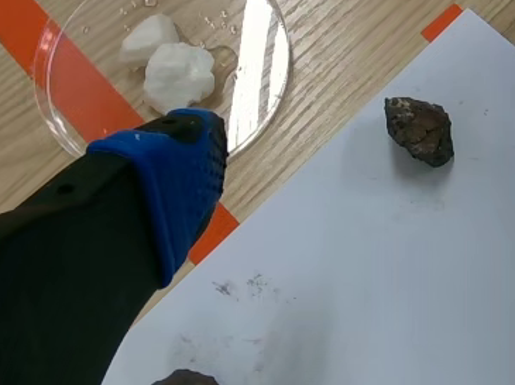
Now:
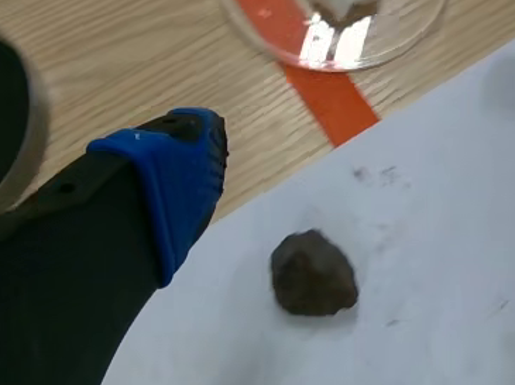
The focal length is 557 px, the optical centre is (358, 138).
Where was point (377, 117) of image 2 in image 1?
[235, 221]
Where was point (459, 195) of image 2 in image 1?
[332, 289]
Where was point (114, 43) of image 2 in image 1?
out of view
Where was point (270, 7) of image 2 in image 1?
[105, 122]
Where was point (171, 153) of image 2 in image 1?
on the gripper
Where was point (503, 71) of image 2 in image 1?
[360, 141]
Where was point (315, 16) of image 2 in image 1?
hidden
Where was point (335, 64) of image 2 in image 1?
hidden
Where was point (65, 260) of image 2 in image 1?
on the gripper
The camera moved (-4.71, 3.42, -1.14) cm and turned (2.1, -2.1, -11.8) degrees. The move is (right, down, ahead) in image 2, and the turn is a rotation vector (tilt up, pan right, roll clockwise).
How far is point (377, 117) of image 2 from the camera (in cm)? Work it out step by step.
Same point in image 1: (235, 221)
Lens distortion: small
Corrected for the turn = (235, 221) rotated by (-2.1, 2.1, 11.8) degrees = (239, 216)
Shift in x = 239 - 377 = -138 px
Pixels from centre = 239 - 358 = -119 px
Depth = (focal length * move right - pixels from centre * move ahead) / shift = (557 * (-4.71) - (-119) * (-1.14)) / (-138) = (-2623.47 - 135.66) / (-138) = -2759.13 / (-138) = 20.0 cm
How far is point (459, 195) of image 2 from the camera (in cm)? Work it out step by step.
Same point in image 1: (332, 289)
Lens distortion: small
Corrected for the turn = (332, 289) rotated by (-2.1, 2.1, 11.8) degrees = (319, 304)
Shift in x = 319 - 459 = -140 px
Pixels from centre = 319 - 358 = -39 px
Depth = (focal length * move right - pixels from centre * move ahead) / shift = (557 * (-4.71) - (-39) * (-1.14)) / (-140) = (-2623.47 - 44.46) / (-140) = -2667.93 / (-140) = 19.1 cm
